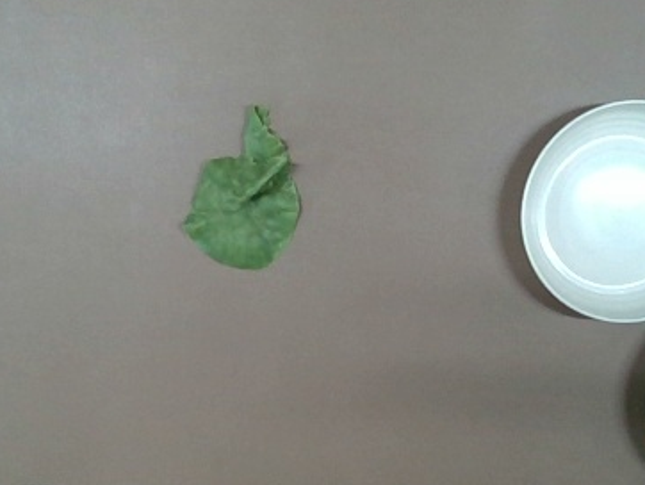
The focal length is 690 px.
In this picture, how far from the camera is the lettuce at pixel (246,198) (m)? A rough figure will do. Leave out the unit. 0.62
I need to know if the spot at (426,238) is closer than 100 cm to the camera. Yes.
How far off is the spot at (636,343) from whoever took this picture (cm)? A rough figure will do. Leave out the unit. 66
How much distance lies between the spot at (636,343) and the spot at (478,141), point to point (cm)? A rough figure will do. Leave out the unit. 24
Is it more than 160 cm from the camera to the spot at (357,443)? No.
